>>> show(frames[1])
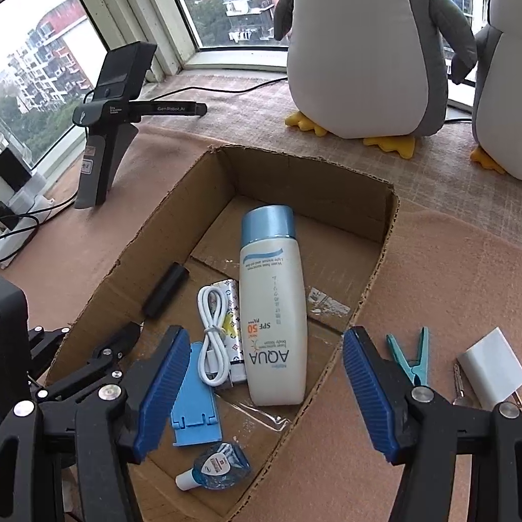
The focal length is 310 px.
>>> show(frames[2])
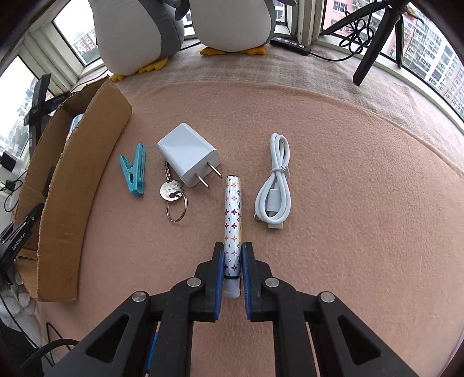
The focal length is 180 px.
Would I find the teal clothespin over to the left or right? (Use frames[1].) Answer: Right
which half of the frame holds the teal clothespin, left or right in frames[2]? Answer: Left
